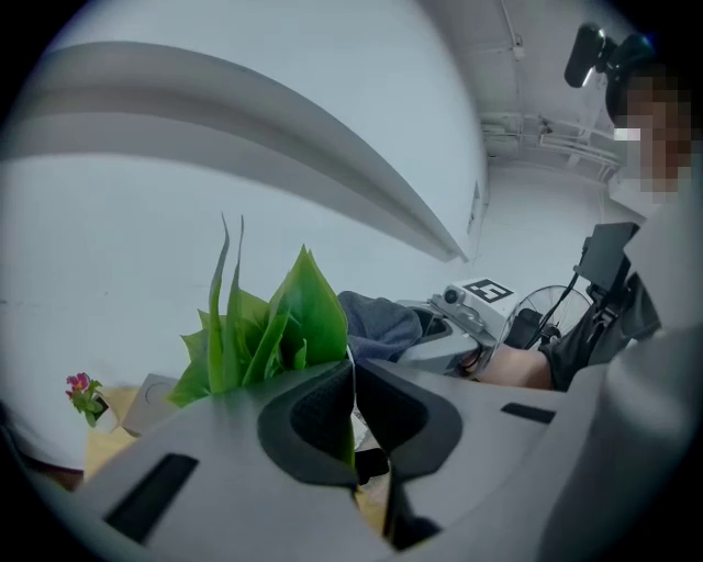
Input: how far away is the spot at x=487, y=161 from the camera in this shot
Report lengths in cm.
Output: Somewhere near 156.8 cm.
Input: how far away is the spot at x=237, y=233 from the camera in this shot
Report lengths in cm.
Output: Somewhere near 35.4 cm.
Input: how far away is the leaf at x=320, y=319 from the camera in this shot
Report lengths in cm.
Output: Somewhere near 10.6 cm.
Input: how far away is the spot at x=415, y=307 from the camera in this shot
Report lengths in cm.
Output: Somewhere near 19.8 cm.
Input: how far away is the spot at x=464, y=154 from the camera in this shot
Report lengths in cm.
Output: Somewhere near 84.8 cm.
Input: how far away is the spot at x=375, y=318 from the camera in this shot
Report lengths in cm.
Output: Somewhere near 13.4 cm.
